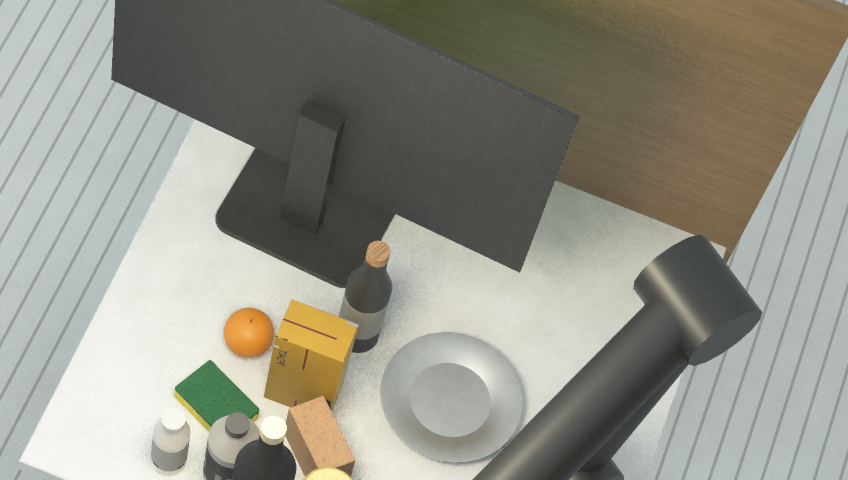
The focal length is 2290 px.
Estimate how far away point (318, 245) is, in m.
3.170
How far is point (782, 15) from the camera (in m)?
2.825
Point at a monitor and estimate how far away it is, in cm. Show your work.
Location: (346, 128)
Edges: (113, 41), (533, 236)
Span in pixels = sqrt((533 - 113)^2 + (236 - 41)^2) = 463 px
True span ≈ 61.8 cm
Depth = focal length * true span / span in pixels = 2290 * 61.8 / 463 = 305.7 cm
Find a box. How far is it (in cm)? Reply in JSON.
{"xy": [317, 438], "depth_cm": 295.2}
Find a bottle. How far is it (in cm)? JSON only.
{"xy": [227, 445], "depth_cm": 287.3}
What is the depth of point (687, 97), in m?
3.026
